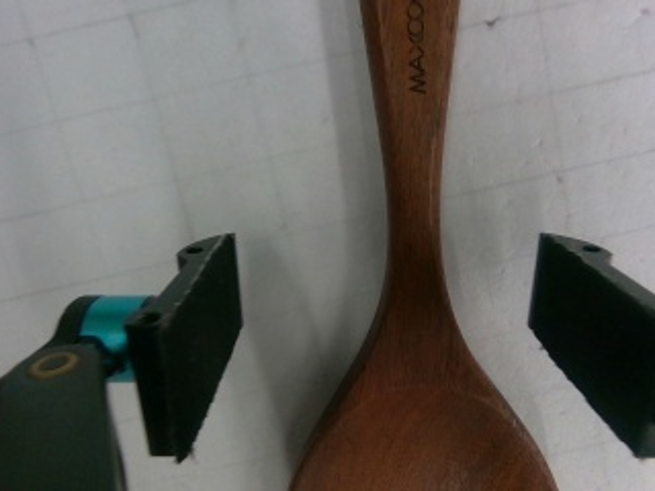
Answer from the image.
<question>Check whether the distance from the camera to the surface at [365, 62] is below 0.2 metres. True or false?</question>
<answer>True.</answer>
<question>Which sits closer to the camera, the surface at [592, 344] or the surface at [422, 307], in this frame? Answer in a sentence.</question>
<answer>That's the surface at [592, 344].</answer>
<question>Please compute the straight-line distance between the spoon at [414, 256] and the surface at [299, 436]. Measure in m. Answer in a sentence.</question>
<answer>That's roughly 0.061 metres.</answer>
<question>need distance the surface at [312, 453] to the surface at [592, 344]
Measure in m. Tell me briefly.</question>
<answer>Just about 0.068 metres.</answer>
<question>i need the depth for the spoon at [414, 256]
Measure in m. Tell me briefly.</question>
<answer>0.101 metres or so.</answer>
